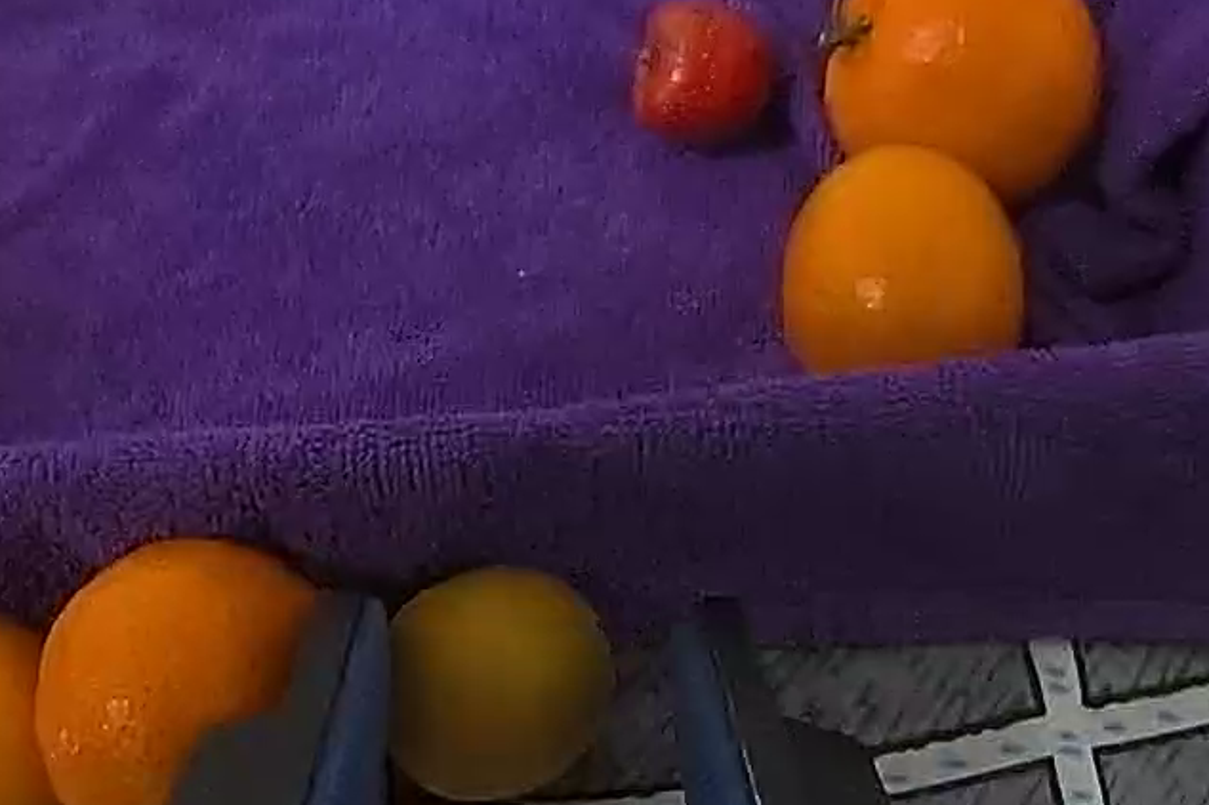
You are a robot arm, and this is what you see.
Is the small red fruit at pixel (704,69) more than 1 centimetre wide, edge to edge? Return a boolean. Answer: true
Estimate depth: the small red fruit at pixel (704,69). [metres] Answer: 0.178 metres
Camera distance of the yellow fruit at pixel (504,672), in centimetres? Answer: 11.5 centimetres
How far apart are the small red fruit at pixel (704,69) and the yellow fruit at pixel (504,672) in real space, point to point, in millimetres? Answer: 102 millimetres
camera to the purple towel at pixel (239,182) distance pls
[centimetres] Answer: 20.4 centimetres
